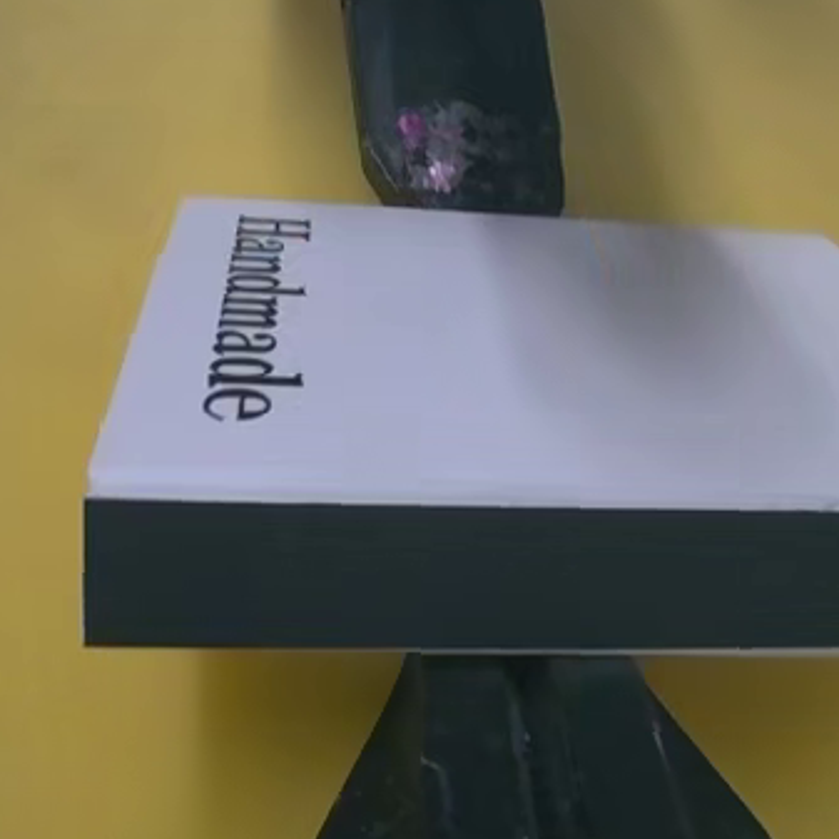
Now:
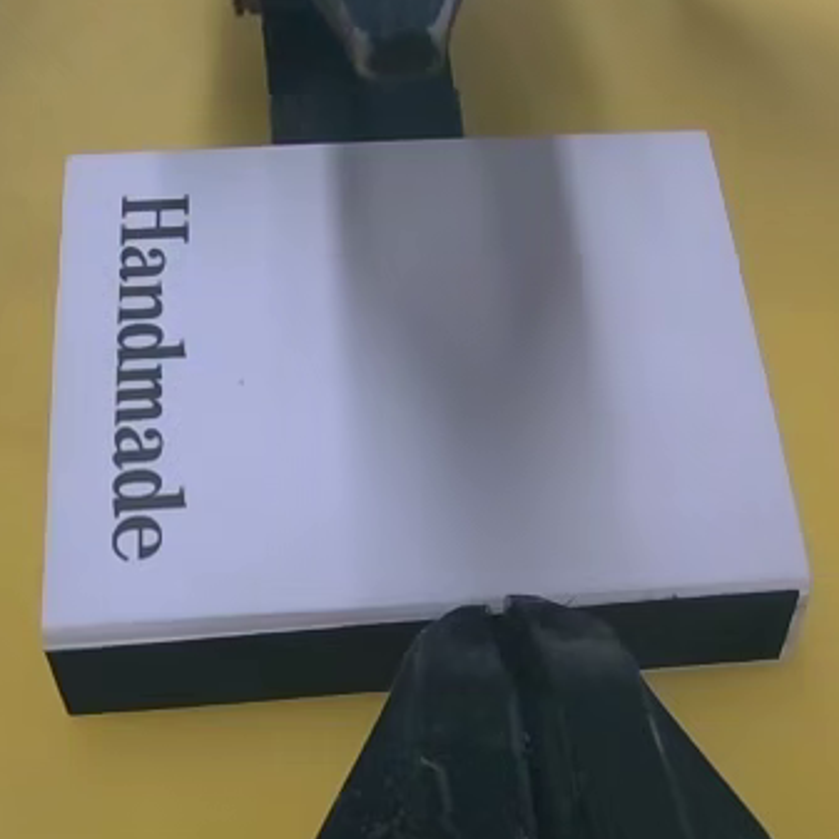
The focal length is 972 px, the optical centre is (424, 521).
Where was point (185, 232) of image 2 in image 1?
moved
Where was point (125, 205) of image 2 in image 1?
moved
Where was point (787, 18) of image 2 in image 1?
out of view
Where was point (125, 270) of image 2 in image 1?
moved
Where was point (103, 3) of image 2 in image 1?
out of view
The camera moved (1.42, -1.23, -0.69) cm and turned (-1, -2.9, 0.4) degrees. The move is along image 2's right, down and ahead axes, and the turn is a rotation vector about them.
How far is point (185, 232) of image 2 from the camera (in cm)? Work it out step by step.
Same point in image 1: it moved, so can't triangulate
Depth by eye: about 12.3 cm
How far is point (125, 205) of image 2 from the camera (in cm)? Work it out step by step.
Same point in image 1: it moved, so can't triangulate
Depth by eye: about 12.5 cm
